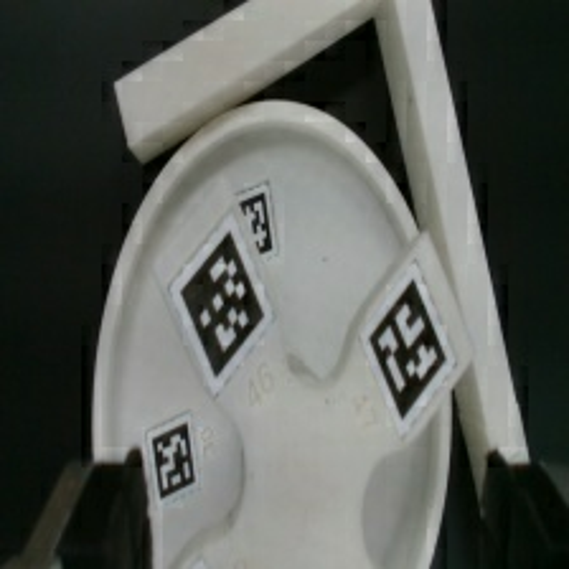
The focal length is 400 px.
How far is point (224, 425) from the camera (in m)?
0.24
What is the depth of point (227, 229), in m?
0.13
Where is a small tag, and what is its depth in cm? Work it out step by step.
Position in the image: (412, 336)
Opposite edges: (368, 353), (457, 317)
Apparent span = √((457 - 368)² + (353 - 317)²) = 96 px
Physical span ≈ 3.3 cm
Distance = focal length × physical span / apparent span = 400 × 3.3 / 96 = 13.8 cm
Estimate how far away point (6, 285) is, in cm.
22.9
